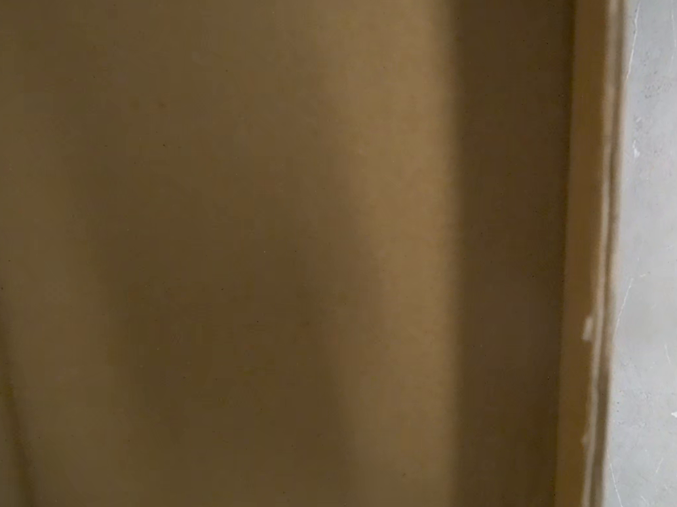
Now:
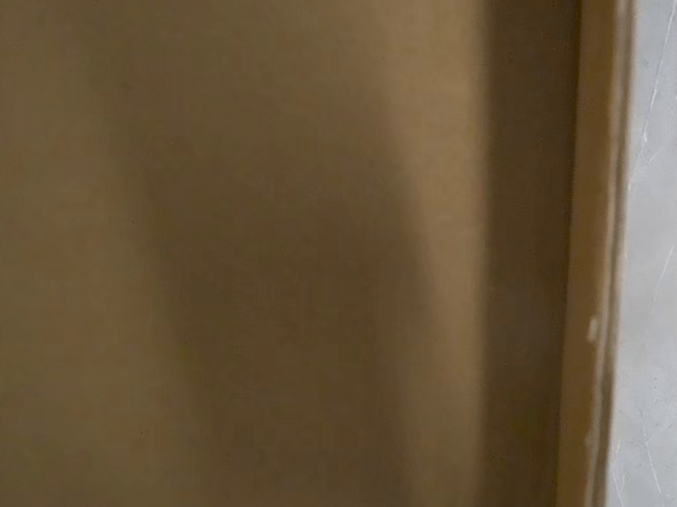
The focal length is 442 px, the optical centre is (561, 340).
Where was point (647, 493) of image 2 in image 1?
out of view
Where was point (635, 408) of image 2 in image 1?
hidden
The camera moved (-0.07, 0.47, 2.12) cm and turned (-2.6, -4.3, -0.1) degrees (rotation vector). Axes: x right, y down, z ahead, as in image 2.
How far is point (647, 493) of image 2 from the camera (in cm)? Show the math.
In image 1: out of view, so can't triangulate
Depth by eye ≈ 54.2 cm
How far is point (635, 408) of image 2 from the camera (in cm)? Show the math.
In image 1: hidden, so can't triangulate
Depth by eye ≈ 49.6 cm
